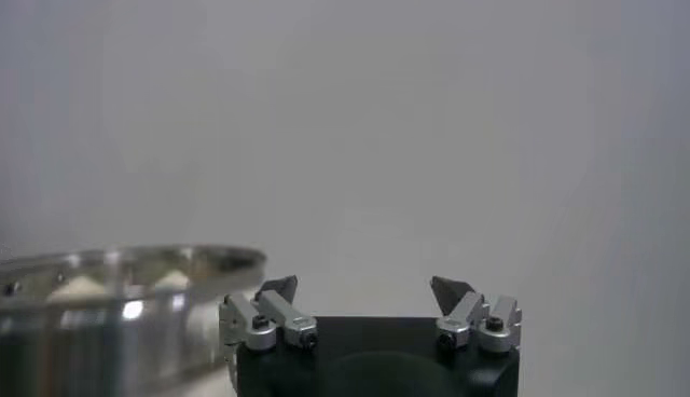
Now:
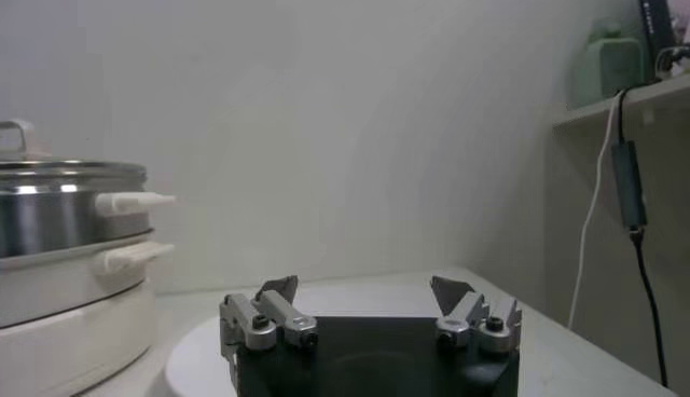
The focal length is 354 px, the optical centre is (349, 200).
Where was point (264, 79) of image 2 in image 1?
[433, 126]
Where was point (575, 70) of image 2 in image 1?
out of view
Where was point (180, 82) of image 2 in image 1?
[333, 129]
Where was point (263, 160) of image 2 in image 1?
[421, 232]
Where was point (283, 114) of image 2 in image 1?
[454, 174]
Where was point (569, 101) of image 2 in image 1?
out of view
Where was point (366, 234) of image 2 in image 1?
[564, 362]
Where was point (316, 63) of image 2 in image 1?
[509, 104]
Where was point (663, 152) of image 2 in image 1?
out of view
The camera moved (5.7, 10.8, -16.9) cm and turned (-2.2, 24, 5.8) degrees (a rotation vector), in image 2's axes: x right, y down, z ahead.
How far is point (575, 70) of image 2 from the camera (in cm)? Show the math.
Match in image 1: out of view, so can't triangulate
Estimated depth ~ 73.7 cm
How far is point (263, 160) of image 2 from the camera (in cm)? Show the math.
Match in image 1: (421, 232)
Lens distortion: small
Corrected for the turn = (421, 232) rotated by (2.2, -24, -5.8) degrees = (273, 218)
Disparity in y = 218 - 160 = 58 px
Pixels from centre = 218 - 200 = 18 px
Depth = (focal length * move down - pixels from centre * move ahead) / disparity = (354 * 10.8 - 18 * (-16.9)) / 58 = (3823.2 - (-304.2)) / 58 = 4127.4 / 58 = 71.2 cm
